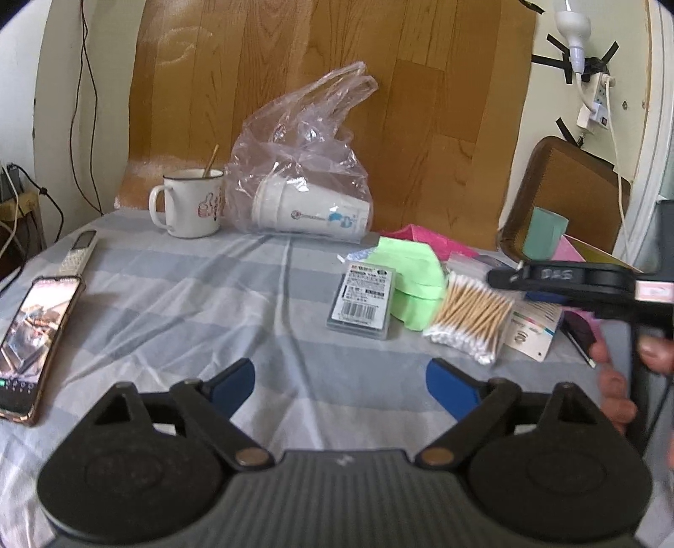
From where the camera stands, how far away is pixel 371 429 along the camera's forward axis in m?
0.185

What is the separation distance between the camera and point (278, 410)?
0.186m

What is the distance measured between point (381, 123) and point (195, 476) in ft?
1.733

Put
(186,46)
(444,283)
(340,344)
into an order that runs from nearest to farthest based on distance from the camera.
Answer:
(340,344), (444,283), (186,46)

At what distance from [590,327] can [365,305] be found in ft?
0.960

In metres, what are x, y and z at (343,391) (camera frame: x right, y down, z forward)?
(-0.001, 0.071, 0.209)

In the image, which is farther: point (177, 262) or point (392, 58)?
point (392, 58)

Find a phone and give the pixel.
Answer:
[33, 337]

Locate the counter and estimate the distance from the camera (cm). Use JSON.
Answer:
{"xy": [209, 294], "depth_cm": 28.0}

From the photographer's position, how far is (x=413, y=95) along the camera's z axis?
0.440 metres

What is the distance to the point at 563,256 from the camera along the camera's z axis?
43.4 cm

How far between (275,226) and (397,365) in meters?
0.260

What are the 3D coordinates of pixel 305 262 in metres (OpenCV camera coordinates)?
(-0.046, -0.031, 0.364)

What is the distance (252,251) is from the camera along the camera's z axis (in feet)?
1.215

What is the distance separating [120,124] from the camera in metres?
0.432

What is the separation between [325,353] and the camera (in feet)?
0.784

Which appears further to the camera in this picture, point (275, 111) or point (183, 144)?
point (183, 144)

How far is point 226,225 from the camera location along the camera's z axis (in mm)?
435

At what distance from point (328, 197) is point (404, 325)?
207 mm
